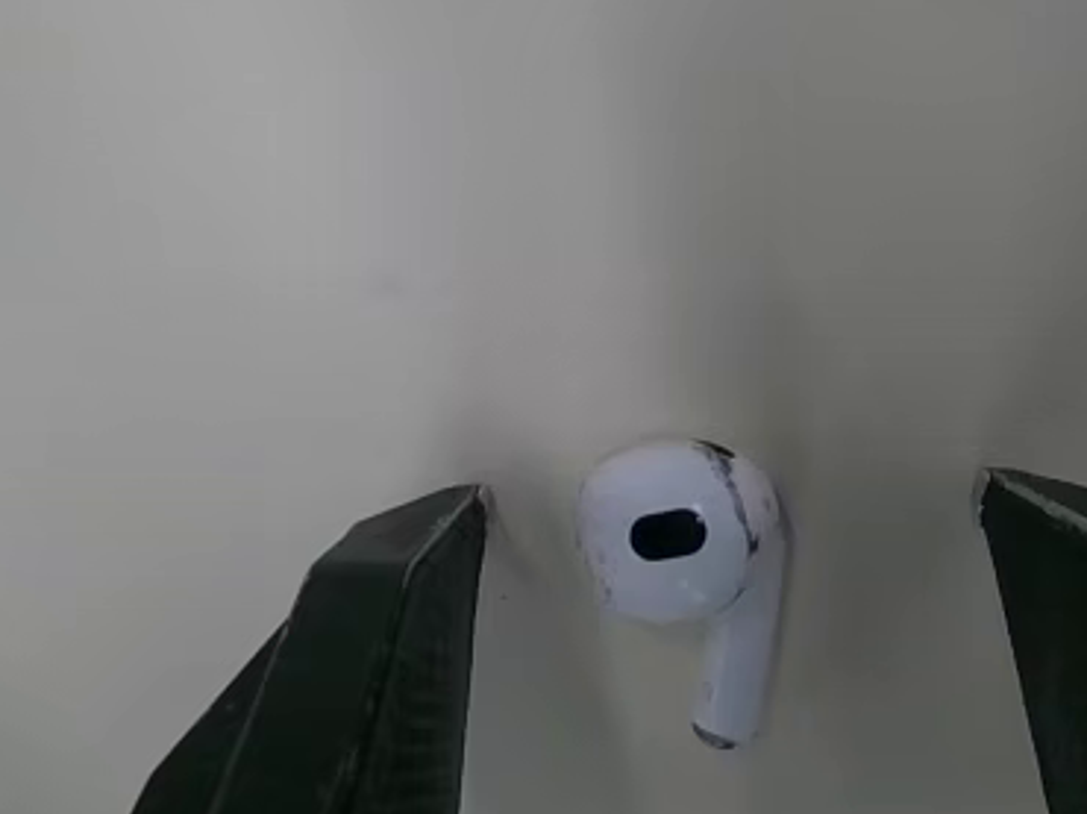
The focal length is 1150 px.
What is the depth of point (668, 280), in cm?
10.4
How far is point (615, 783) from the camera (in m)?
0.120
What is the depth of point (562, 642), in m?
0.115
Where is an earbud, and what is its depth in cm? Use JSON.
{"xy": [677, 518], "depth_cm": 10.6}
